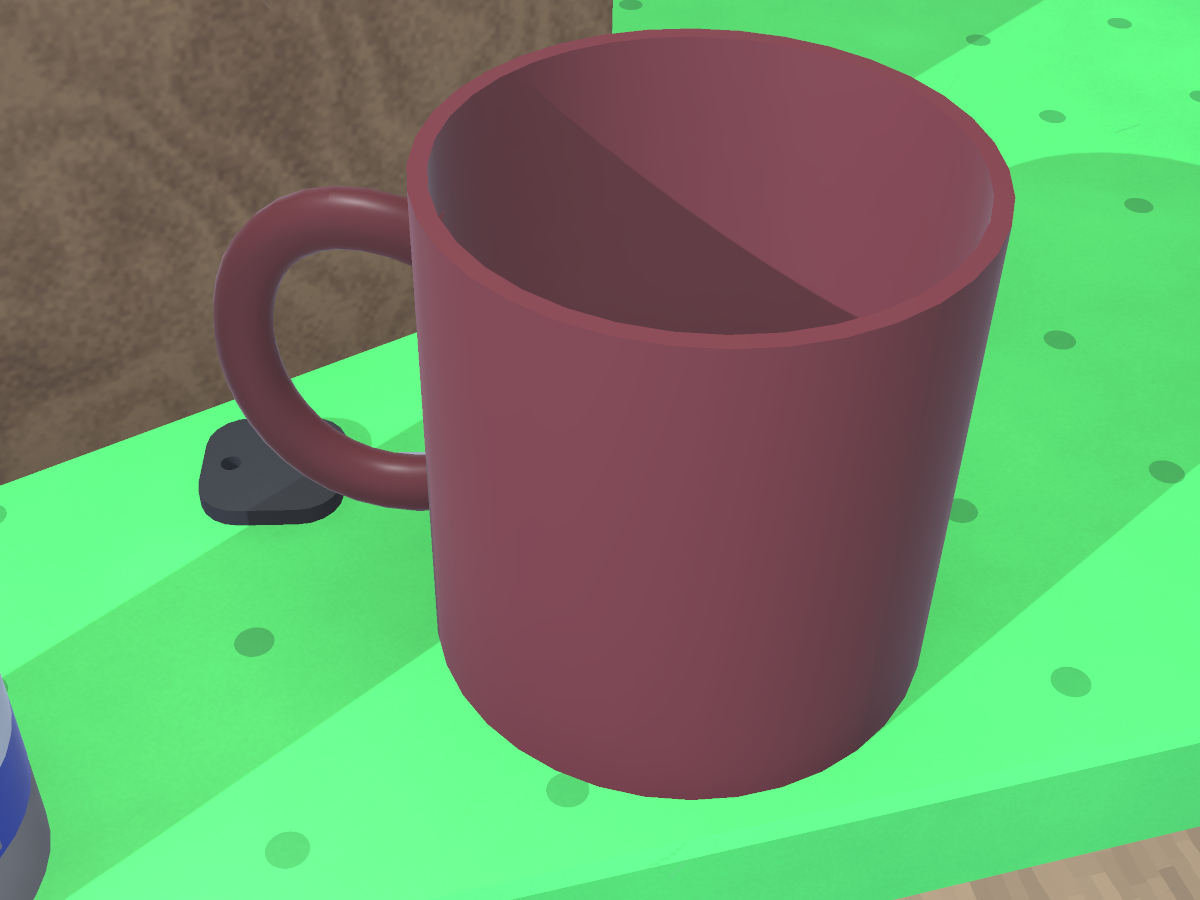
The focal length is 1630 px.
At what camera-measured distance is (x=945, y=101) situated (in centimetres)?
25.4

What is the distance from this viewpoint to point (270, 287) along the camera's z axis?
0.861ft

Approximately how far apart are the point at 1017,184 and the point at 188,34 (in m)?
0.21

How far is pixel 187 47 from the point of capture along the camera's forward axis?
0.948 feet

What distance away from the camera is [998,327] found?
0.36 m

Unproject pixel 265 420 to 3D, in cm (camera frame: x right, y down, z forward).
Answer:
(-5.7, -0.5, 27.8)

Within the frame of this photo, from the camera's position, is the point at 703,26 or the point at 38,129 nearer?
the point at 38,129

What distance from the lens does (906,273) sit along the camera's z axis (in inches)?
10.77

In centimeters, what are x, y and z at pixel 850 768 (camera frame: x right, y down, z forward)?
(4.1, 5.3, 27.0)

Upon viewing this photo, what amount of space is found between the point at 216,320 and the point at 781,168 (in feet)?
0.32

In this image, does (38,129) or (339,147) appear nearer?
(38,129)

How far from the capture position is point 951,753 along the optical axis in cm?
27.2

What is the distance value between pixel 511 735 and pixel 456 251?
0.09 metres

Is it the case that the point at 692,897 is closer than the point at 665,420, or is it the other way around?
the point at 665,420

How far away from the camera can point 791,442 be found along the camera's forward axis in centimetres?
21.6

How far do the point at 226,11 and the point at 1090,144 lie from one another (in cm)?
23.7

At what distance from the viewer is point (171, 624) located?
29.2 centimetres

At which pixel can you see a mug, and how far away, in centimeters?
(657, 470), 21.9 centimeters
